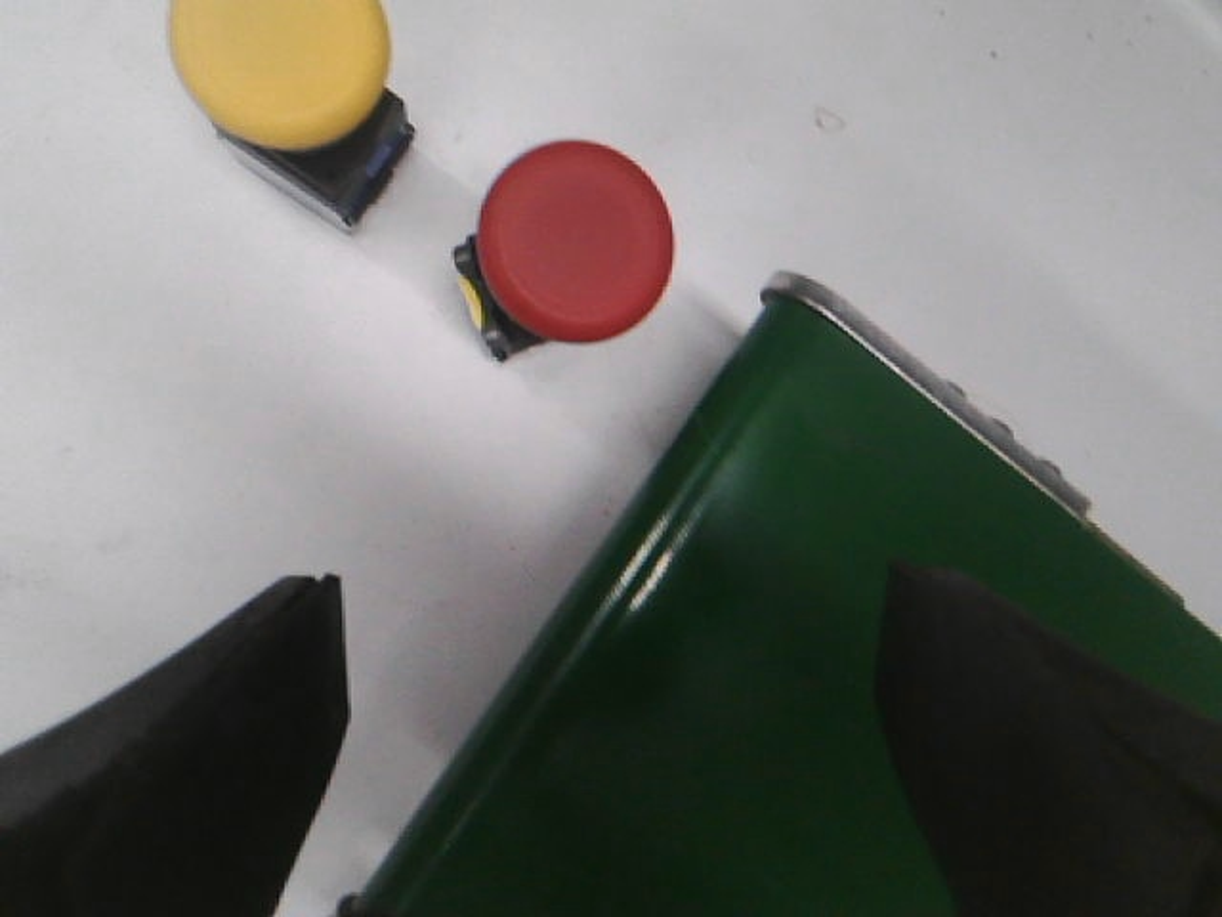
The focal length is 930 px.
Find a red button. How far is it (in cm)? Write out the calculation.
Position in the image: (575, 241)
Opposite edges: (539, 145), (588, 343)
Apparent size = √((588 - 539)² + (343 - 145)²) = 204 px
True size ≈ 3.9 cm
Depth = focal length × true size / apparent size = 930 × 3.9 / 204 = 17.8 cm
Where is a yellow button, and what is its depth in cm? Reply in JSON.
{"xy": [279, 65], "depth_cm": 17.0}
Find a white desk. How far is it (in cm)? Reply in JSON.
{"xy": [231, 440], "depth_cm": 23.8}
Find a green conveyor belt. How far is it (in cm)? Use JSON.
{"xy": [764, 669], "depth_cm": 19.0}
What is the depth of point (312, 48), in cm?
17.1
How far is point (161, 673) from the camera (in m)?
0.09
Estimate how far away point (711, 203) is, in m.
0.26
